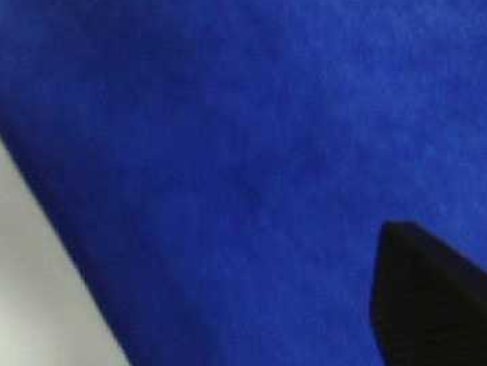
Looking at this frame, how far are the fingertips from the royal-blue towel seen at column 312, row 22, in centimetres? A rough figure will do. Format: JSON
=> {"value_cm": 15}
